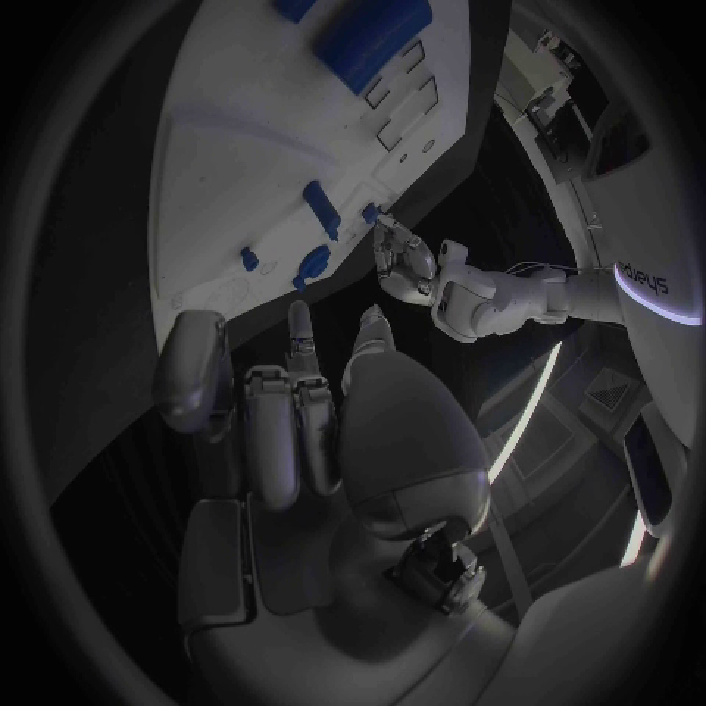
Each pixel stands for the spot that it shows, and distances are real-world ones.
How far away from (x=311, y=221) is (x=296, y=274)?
143 mm

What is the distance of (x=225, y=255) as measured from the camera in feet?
0.492

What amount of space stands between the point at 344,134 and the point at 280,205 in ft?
0.267

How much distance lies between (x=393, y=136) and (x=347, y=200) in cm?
11.3

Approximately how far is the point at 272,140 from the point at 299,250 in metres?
0.182

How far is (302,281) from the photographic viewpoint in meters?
0.370

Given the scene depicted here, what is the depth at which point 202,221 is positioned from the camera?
0.103 metres

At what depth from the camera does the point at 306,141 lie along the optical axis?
125 mm

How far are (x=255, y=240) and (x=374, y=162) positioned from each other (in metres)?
0.166

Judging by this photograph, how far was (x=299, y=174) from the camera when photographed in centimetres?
13.7

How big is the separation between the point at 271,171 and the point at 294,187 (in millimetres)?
34

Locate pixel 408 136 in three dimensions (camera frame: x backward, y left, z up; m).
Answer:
(-0.182, -0.076, 0.214)

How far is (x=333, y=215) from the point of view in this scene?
0.522ft

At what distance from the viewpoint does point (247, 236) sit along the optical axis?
0.506 feet

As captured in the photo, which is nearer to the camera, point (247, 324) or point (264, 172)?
point (264, 172)

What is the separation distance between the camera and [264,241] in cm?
18.3

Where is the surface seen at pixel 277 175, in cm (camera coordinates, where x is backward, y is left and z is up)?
(-12.2, 5.3, 10.7)

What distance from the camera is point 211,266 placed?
0.145m

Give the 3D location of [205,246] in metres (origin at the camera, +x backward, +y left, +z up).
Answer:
(-0.122, 0.110, 0.066)
